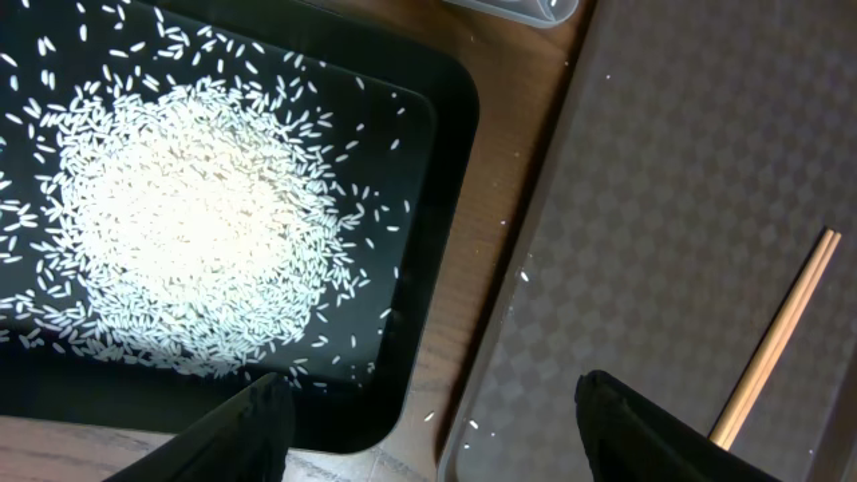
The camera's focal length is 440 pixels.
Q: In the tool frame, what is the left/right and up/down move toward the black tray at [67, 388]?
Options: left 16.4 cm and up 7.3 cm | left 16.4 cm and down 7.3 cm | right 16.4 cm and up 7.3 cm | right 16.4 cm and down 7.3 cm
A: left 16.4 cm and down 7.3 cm
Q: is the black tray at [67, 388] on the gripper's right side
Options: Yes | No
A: No
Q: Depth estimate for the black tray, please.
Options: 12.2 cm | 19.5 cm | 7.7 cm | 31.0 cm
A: 19.5 cm
